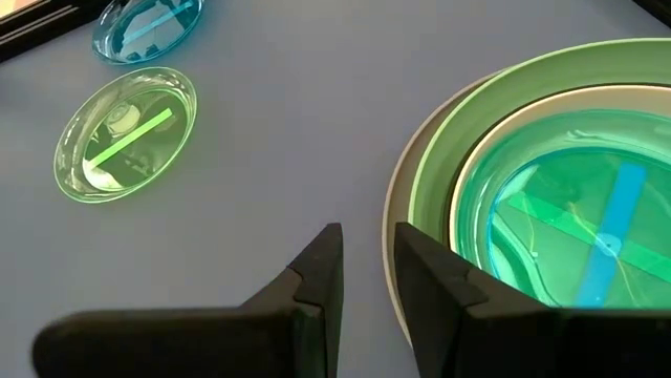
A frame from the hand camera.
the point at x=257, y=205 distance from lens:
0.28 m
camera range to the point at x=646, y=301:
0.17 m
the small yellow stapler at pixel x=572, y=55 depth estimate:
No small yellow stapler in this image
